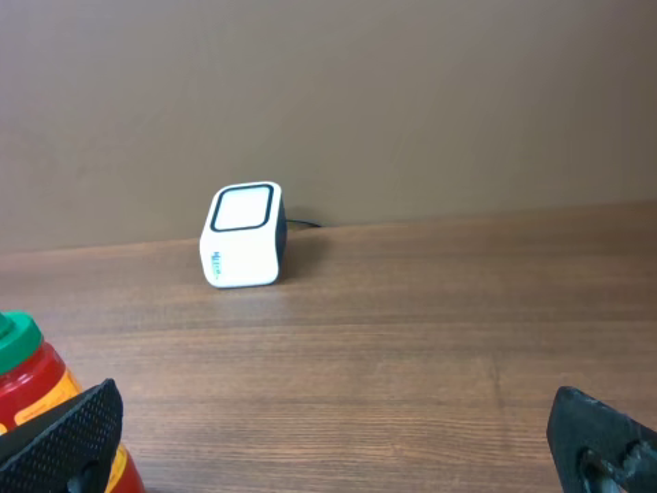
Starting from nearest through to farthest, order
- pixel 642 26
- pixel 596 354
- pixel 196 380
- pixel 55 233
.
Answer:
1. pixel 596 354
2. pixel 196 380
3. pixel 642 26
4. pixel 55 233

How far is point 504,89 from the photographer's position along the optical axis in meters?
0.53

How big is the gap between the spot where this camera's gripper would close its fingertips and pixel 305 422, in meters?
0.25

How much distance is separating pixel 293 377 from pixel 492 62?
424 millimetres

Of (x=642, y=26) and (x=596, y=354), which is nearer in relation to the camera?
(x=596, y=354)

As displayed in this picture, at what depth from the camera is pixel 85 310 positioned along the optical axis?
526 mm

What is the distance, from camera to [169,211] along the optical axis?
66.4 centimetres

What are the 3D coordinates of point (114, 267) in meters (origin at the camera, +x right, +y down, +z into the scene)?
(-0.298, 0.030, 0.622)

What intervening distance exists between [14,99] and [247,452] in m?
0.59

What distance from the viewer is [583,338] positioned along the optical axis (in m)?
0.36

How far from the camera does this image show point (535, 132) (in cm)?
55.2

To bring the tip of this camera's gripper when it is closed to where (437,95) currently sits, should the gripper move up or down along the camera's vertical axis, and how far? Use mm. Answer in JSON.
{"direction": "up", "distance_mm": 222}

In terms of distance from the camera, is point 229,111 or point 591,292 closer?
point 591,292

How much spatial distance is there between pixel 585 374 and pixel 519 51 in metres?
0.37

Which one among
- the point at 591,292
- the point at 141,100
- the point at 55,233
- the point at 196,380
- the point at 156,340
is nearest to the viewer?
the point at 196,380

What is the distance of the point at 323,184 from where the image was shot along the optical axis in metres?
0.62

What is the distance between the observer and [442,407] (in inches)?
12.68

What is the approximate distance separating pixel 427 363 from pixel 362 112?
1.104 feet

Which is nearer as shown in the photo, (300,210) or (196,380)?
(196,380)

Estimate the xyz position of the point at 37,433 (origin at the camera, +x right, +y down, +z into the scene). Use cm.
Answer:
(-4.6, 3.0, 7.0)

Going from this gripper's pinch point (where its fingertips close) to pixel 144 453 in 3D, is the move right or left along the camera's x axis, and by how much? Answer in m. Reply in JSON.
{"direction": "left", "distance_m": 0.135}

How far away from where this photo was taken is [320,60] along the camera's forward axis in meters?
0.54

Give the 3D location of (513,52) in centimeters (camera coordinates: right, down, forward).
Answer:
(21.8, -22.7, 51.4)

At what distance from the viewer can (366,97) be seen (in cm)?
55.7

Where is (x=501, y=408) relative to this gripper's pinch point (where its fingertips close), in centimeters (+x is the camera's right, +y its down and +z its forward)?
(12.2, 8.1, 21.8)

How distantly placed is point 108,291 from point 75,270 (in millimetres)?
111
